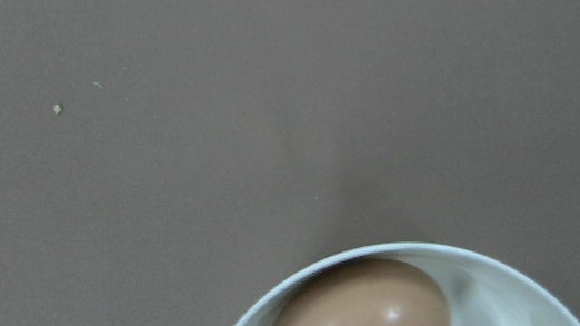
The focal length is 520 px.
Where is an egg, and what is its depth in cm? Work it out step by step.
Position in the image: (372, 313)
Edge pixels: (280, 313), (449, 313)
Size in the image = 449 - 280 = 169 px
Physical size ≈ 5.3 cm
Distance from the camera = focal length · physical size / size in the image = 520 · 5.3 / 169 = 16.3 cm
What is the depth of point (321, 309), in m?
0.153
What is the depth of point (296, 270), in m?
0.188
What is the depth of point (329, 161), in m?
0.192
